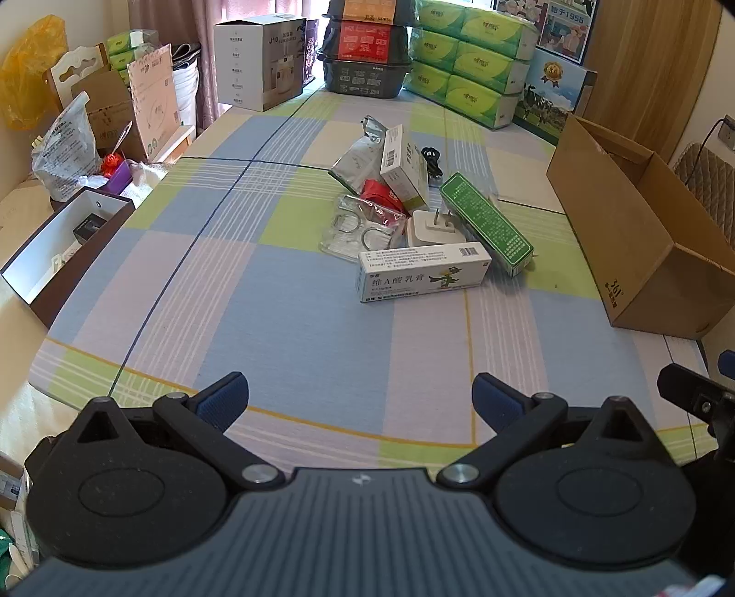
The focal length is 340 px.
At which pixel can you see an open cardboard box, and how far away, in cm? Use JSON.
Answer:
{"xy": [643, 229], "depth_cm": 27.0}

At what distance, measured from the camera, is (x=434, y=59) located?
2.049 feet

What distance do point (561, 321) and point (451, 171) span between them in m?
0.285

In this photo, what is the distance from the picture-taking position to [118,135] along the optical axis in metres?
0.884

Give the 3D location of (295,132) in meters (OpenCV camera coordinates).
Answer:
(-0.111, -0.271, 0.530)

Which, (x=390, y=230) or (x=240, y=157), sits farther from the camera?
(x=240, y=157)

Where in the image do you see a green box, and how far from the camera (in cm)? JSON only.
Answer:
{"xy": [486, 222], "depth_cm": 31.9}

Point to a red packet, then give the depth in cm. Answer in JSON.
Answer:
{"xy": [381, 195], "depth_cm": 37.2}

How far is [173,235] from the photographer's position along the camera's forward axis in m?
0.348

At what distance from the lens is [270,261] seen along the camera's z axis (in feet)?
1.099

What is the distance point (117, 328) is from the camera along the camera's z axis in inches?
10.27

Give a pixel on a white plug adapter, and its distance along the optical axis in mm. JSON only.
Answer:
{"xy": [433, 225], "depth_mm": 349}

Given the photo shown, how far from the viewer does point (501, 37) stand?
485 mm

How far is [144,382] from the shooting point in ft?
0.763

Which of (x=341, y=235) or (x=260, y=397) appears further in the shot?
(x=341, y=235)

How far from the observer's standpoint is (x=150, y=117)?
98.5cm

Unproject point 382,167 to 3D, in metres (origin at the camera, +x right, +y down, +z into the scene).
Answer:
(0.025, -0.142, 0.374)

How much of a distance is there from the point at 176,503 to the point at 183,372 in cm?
22.9

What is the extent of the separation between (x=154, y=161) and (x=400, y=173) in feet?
3.672

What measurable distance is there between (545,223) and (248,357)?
1.387 feet

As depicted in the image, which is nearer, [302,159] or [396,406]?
[396,406]

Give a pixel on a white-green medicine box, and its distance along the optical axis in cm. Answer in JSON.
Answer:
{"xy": [404, 165], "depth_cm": 37.0}

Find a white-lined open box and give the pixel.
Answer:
[60,247]
